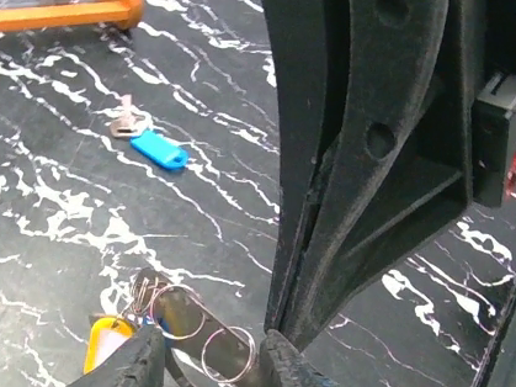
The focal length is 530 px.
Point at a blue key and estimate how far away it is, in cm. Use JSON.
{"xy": [149, 144], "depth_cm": 39.2}
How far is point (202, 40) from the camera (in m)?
0.503
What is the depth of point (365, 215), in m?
0.169
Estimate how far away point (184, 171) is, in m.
0.391
